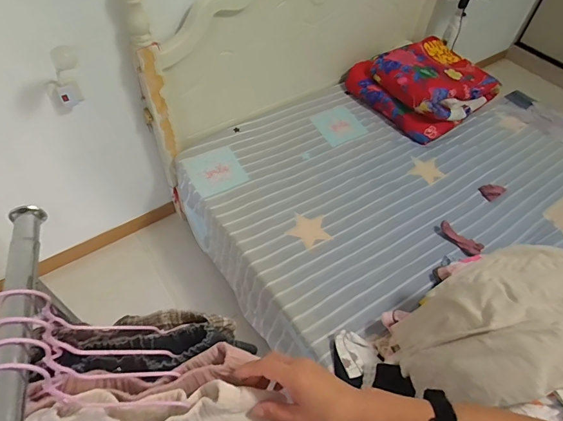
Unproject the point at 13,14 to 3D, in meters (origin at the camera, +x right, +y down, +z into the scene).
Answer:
(-0.815, -0.599, 1.131)

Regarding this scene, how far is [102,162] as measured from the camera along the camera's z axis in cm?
158.1

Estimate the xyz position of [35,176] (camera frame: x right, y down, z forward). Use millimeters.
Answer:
(-900, -126, 1382)

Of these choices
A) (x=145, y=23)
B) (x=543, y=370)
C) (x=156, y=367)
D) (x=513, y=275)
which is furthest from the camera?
(x=145, y=23)

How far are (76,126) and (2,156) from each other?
26.2cm

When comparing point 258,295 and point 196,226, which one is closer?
point 258,295

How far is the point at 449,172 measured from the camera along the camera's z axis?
4.977 feet

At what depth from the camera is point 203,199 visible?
4.396 feet

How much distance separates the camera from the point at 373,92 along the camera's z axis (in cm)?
167.2

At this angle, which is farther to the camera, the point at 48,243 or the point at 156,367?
the point at 48,243

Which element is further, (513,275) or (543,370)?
(513,275)

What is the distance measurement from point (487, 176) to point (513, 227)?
8.75 inches

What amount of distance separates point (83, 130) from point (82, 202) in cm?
31.5

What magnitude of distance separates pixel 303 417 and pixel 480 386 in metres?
0.471

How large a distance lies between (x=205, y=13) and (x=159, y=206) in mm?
896

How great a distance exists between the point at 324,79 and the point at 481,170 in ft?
2.633

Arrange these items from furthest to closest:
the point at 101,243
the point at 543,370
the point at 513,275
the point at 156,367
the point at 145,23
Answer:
1. the point at 101,243
2. the point at 145,23
3. the point at 513,275
4. the point at 543,370
5. the point at 156,367

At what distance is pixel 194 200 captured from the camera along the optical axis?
4.671 ft

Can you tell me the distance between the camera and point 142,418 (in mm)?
460

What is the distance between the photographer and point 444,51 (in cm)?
177.8

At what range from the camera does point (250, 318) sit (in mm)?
1367

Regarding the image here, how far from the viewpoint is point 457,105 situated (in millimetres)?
1535

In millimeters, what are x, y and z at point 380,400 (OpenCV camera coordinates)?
(109, 207, 412)
